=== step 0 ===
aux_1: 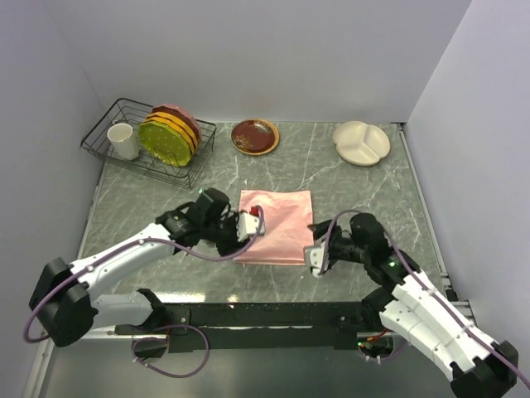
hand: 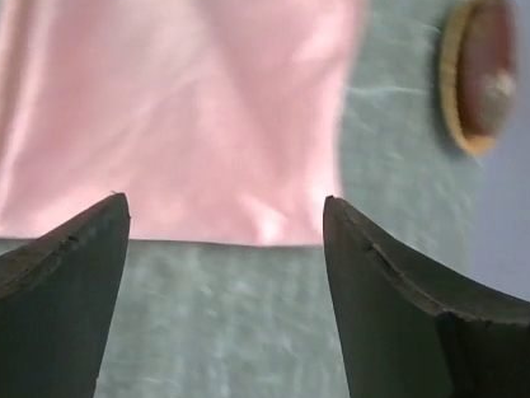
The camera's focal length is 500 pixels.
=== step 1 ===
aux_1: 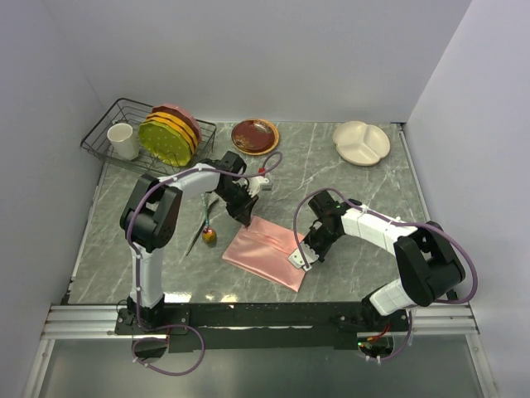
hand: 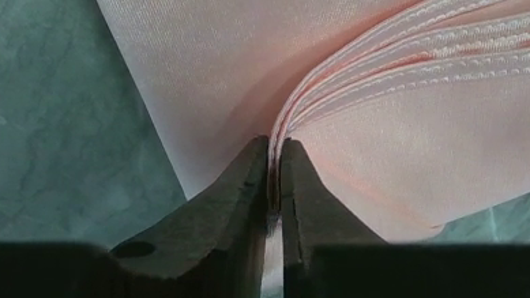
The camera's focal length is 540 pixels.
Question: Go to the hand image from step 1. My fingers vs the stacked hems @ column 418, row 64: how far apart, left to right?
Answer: 1.7in right.

